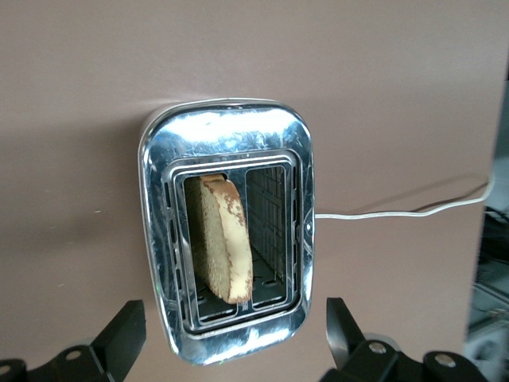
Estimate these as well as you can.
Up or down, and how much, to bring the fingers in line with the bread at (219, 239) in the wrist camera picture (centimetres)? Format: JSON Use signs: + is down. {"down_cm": -1.5}
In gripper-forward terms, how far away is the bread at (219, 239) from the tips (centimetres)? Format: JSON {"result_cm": 7.6}
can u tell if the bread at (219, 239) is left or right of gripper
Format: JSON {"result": "left"}
